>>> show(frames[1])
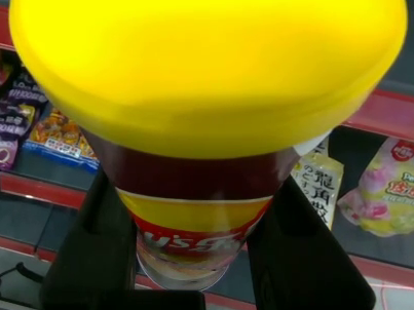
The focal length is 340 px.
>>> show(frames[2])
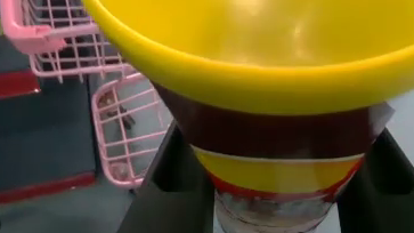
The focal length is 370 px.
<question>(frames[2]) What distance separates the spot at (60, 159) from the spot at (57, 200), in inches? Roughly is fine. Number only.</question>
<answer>5</answer>
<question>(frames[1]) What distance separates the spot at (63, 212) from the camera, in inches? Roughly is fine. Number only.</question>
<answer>39</answer>
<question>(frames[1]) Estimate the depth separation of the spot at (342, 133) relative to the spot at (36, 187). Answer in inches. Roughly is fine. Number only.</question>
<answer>8</answer>
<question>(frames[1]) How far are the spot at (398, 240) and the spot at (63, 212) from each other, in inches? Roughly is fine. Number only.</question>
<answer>33</answer>
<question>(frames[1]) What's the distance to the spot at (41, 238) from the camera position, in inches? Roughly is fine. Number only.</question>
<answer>37</answer>
